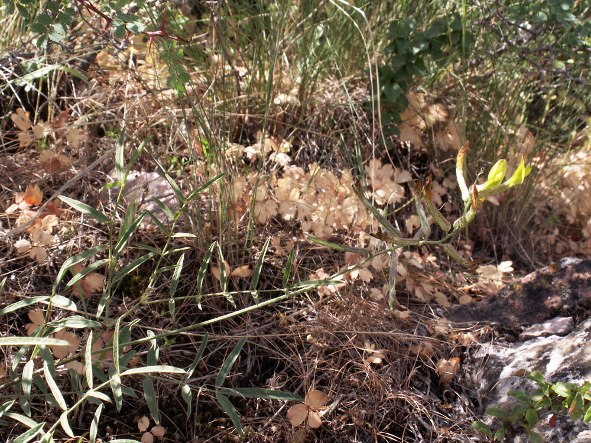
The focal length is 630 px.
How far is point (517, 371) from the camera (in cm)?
52.9
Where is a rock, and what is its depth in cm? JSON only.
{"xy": [148, 189], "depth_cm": 62.1}
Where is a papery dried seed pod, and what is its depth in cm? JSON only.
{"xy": [461, 173], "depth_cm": 40.9}
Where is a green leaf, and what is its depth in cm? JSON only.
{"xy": [153, 370], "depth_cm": 39.2}
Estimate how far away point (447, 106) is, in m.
0.759
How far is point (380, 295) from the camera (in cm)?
58.9
